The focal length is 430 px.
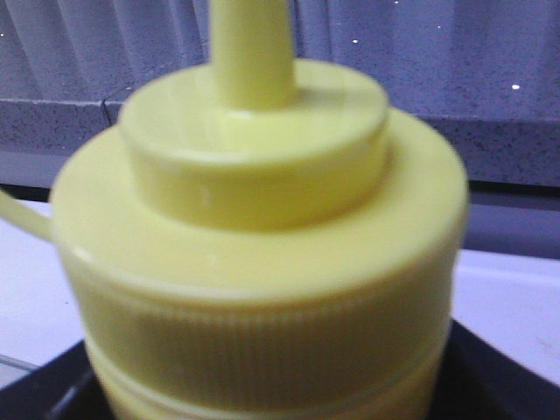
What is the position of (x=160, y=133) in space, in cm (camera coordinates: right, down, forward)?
(-1.7, -0.9, 6.2)

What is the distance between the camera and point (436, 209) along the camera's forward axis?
2.56 inches

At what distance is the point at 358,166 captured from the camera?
0.06 metres

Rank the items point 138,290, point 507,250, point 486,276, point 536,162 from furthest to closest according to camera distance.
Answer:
point 507,250
point 486,276
point 536,162
point 138,290

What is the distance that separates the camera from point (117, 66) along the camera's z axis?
1.263ft

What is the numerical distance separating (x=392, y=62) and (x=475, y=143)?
11.8 cm

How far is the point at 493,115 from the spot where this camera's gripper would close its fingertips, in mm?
185

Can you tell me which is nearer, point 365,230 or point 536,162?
point 365,230

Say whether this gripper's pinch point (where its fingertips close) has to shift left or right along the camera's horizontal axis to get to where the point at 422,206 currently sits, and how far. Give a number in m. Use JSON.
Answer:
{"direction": "right", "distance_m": 0.018}

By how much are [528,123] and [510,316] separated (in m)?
0.10

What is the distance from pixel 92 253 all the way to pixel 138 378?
1.8 centimetres

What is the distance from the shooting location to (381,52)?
361 mm

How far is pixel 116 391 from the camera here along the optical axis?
62 millimetres

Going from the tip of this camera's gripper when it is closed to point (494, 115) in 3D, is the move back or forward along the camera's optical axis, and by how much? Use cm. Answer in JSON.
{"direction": "forward", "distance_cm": 12.2}

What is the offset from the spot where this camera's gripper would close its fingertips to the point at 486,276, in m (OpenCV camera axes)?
(0.125, 0.015, 0.151)

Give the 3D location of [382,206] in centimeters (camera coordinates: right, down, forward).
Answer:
(1.5, 0.1, 6.3)

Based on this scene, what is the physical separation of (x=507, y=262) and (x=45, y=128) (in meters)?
0.34

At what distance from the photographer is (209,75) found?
0.08m

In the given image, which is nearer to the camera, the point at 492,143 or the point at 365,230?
the point at 365,230

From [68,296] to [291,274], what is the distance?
275 millimetres

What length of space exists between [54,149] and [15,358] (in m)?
0.16

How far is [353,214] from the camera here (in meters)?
0.06

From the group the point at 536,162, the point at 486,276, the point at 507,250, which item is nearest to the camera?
the point at 536,162

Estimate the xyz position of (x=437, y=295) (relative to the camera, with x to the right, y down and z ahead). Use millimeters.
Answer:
(32, 19, 86)

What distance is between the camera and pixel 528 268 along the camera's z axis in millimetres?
270

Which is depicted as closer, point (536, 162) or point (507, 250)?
point (536, 162)

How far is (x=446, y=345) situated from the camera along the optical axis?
0.07 meters
